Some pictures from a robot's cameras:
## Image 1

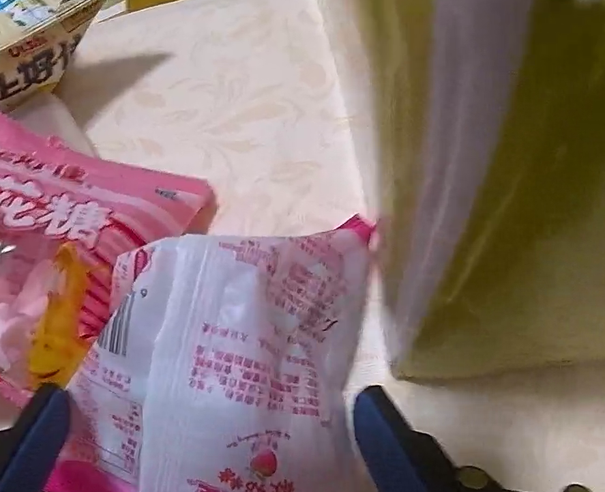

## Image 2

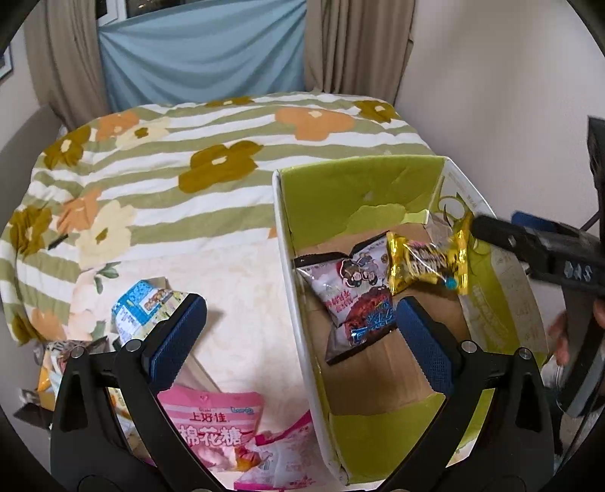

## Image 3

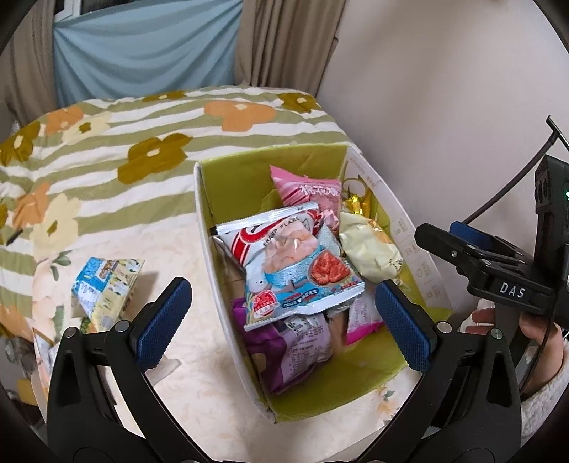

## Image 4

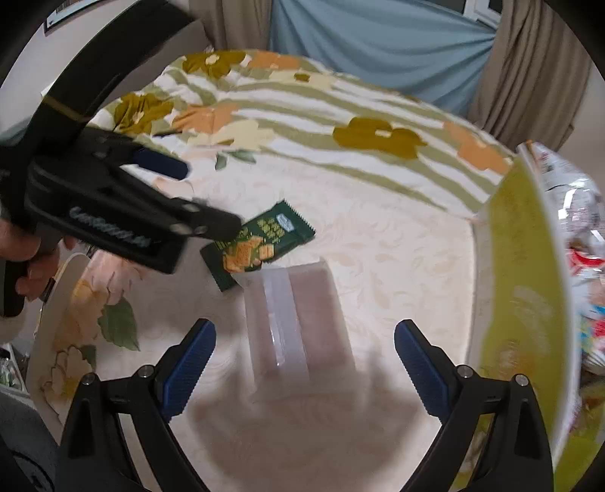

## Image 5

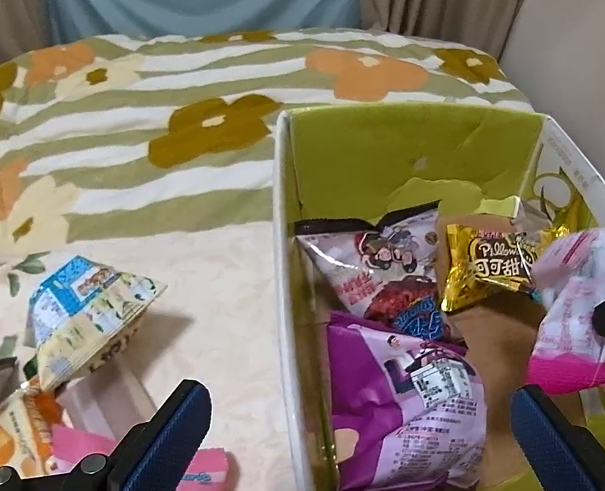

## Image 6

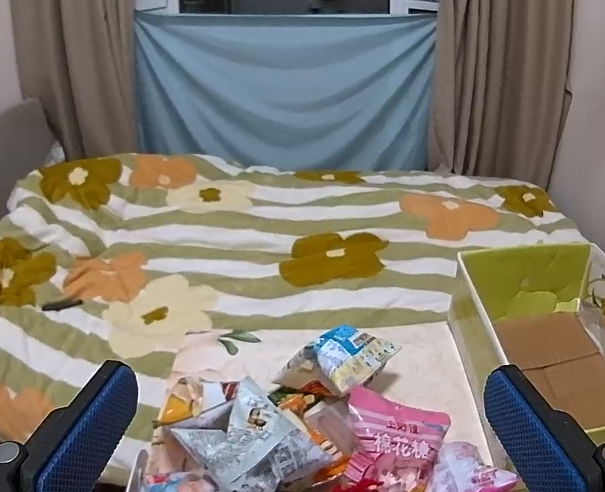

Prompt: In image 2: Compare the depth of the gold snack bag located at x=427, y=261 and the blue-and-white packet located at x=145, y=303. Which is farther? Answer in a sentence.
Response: The gold snack bag is the farther one.

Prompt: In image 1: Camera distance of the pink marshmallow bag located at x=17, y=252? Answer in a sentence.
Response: It's roughly 10.3 cm from the lens.

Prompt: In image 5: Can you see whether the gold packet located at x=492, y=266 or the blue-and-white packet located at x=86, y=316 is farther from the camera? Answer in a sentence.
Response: That would be the gold packet.

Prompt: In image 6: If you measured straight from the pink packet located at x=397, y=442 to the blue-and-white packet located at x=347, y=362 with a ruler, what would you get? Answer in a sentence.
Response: I'd say 11.2 cm.

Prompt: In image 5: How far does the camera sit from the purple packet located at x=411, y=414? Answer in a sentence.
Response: It's roughly 17.5 cm from the lens.

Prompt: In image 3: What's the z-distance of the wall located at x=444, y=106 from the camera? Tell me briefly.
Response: 56.0 cm.

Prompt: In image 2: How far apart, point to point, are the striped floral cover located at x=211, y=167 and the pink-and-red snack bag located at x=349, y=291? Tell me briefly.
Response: Approximately 62.7 cm.

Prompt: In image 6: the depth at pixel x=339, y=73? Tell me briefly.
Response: 148.0 cm.

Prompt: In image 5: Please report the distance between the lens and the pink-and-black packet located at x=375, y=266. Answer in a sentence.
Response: Its depth is about 24.5 cm.

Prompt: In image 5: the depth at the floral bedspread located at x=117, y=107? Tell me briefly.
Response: Close to 81.2 cm.

